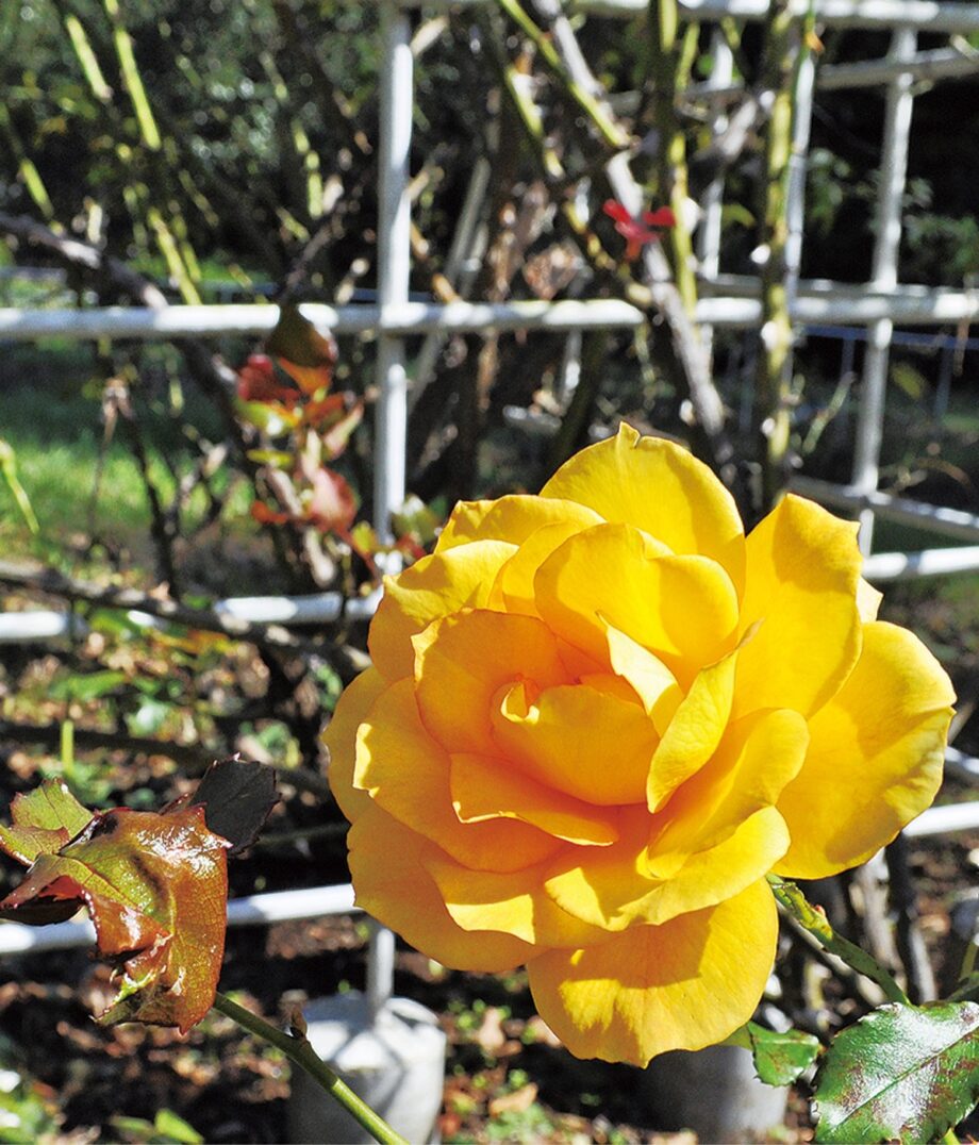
1. The yellow rose at (x=629, y=742) less wide than 20 centimetres?
yes
2. The reddish leaf at (x=236, y=800) less wide than 2.8 centimetres?
yes
3. For this image, determine the depth of the reddish leaf at (x=236, y=800). Use cm.
approx. 36.2 centimetres
